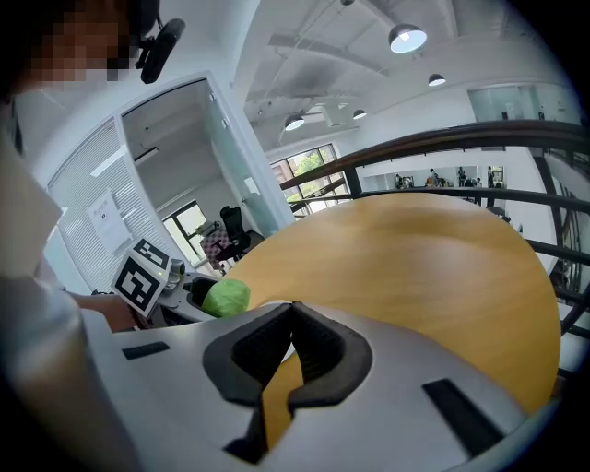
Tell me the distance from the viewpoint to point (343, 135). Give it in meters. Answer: I'd say 5.91 m.
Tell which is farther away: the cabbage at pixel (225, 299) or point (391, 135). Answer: It's point (391, 135).
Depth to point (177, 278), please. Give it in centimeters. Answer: It's about 17 cm away.
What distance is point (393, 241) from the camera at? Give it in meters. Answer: It's roughly 0.32 m from the lens.
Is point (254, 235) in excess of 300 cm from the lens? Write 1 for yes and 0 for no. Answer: 1
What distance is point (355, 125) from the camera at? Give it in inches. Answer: About 217 in.
